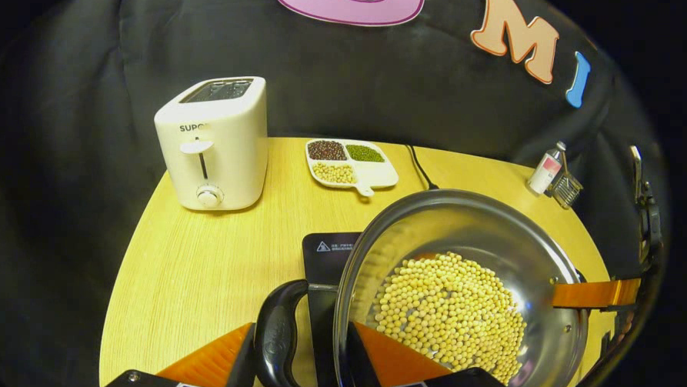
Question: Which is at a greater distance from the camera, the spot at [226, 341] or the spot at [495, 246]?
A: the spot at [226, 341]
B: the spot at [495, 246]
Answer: B: the spot at [495, 246]

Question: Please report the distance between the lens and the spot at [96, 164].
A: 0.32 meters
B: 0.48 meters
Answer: A: 0.32 meters

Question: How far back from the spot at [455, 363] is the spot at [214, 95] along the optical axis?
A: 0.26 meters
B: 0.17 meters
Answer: B: 0.17 meters

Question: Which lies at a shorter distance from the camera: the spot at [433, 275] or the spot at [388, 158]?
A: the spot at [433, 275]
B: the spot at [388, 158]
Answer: A: the spot at [433, 275]

